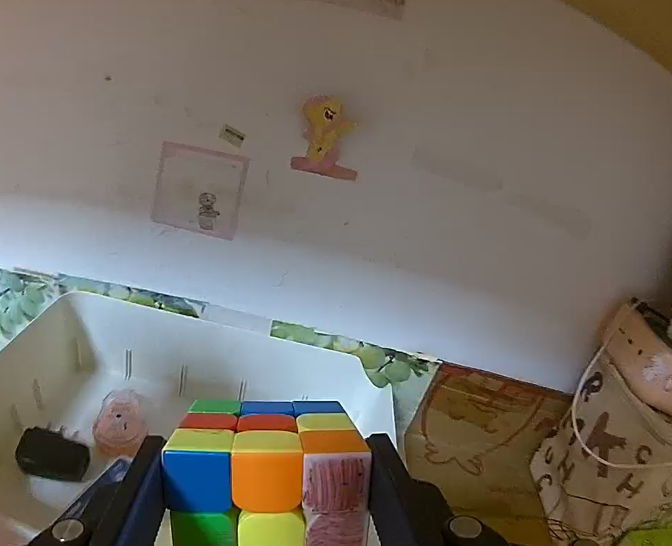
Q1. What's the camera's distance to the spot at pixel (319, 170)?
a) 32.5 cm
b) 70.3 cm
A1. a

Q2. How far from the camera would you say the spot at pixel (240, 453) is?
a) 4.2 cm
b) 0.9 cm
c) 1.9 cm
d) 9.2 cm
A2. d

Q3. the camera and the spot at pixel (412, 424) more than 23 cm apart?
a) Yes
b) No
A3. a

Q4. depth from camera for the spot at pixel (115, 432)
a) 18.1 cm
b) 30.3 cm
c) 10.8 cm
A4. b

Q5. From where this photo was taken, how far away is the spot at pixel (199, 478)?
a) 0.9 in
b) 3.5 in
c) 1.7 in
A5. b

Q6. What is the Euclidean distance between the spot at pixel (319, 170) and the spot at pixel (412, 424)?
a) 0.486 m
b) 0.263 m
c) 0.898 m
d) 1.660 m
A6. b

